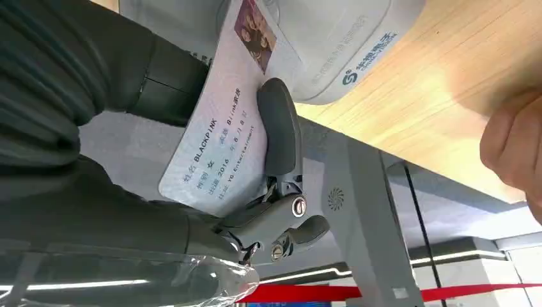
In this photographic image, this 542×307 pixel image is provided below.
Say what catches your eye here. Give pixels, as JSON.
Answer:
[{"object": "white card reader", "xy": [332, 44]}]

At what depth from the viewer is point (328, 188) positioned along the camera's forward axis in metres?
1.172
